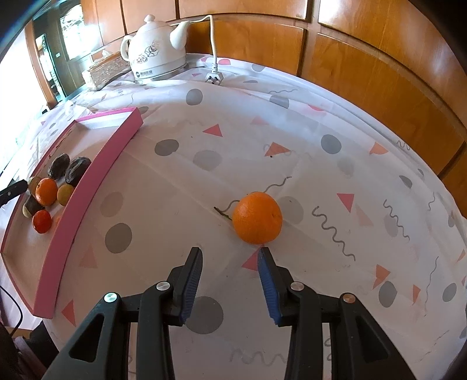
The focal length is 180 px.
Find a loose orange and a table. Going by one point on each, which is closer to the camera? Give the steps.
Loose orange: pixel (258, 218), depth ≈ 12.7 cm
Table: pixel (321, 181), depth ≈ 18.4 cm
Depths: 12.7 < 18.4
Closer: loose orange
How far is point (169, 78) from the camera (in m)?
0.34
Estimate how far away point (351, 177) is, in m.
0.19
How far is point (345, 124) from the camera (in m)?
0.19
